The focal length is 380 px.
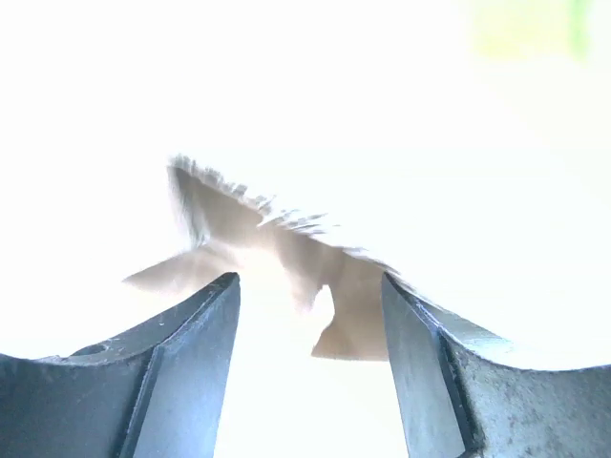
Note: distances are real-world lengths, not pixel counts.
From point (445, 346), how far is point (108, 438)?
68 mm

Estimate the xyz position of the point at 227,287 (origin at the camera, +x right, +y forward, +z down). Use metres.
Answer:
(-0.029, 0.126, 0.018)

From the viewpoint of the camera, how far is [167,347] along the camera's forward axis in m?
0.077

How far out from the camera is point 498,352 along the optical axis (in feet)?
0.263

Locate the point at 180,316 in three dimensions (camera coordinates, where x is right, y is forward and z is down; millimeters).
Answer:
(-34, 97, 21)

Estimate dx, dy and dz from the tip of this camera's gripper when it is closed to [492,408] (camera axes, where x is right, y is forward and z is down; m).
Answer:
(0.030, -0.090, 0.010)

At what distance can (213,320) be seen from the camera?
0.107 meters

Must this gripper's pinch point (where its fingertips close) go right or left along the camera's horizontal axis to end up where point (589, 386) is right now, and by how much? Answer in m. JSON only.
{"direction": "right", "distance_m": 0.032}

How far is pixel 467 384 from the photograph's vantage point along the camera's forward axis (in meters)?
0.069

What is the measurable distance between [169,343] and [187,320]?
0.015m

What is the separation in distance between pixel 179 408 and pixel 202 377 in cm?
1.6

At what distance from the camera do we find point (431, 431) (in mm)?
88

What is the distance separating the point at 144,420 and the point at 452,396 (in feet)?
0.193

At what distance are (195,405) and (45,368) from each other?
58 mm

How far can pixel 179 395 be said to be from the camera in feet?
0.273

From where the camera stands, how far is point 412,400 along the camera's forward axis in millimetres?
105

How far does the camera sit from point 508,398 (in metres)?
0.054

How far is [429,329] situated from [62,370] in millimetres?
77

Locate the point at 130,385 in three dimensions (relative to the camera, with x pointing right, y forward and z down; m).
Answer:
(-0.030, 0.060, 0.025)

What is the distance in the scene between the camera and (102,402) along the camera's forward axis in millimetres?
54

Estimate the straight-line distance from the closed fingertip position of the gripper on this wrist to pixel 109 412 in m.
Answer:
0.098
